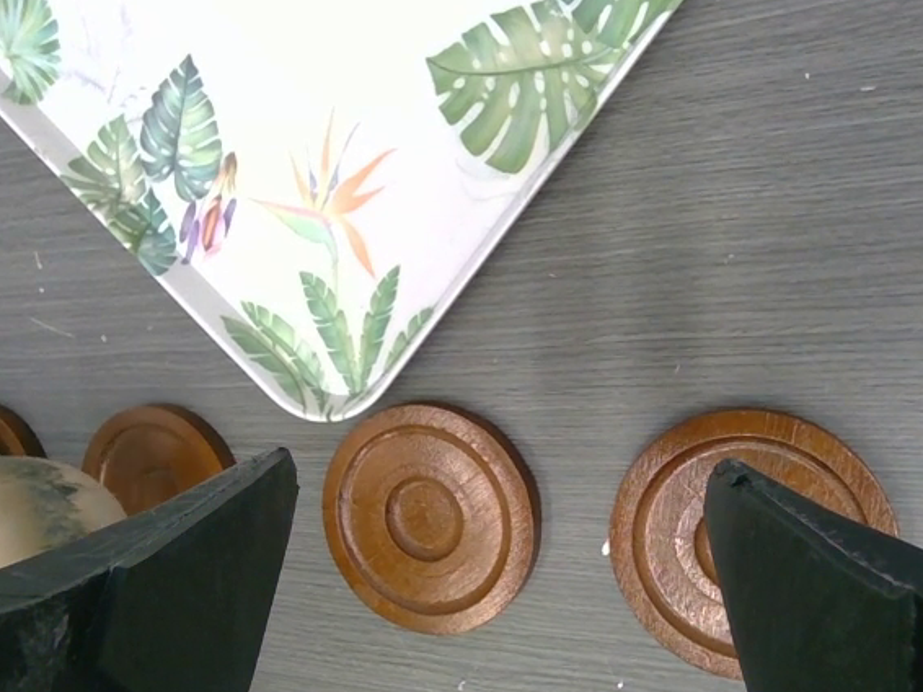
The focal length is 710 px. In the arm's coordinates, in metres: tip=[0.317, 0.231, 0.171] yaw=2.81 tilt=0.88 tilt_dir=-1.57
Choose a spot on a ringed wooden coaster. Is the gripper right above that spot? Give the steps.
Ringed wooden coaster: pixel (429, 498)
Spot straight below the gripper: (640, 413)
Gap right in the image ~ -0.096 m
Gap up in the image ~ -0.043 m
Image right, in the arm's axes = (cos(yaw), sin(yaw)) = (cos(2.81), sin(2.81)) = (-0.946, 0.326)
Image up, in the arm's axes = (-sin(yaw), cos(yaw)) = (-0.326, -0.946)
Move = gap right * image right + gap up * image up = -0.096 * (-0.946, 0.326) + (-0.043) * (-0.326, -0.946) = (0.105, 0.009) m
Goal = tip + move = (0.317, 0.231) + (0.105, 0.009) = (0.422, 0.240) m
Length of the move = sqrt(0.105**2 + 0.009**2) = 0.105 m
Lined up (within 0.02 m)? 0.105 >= 0.02, so no
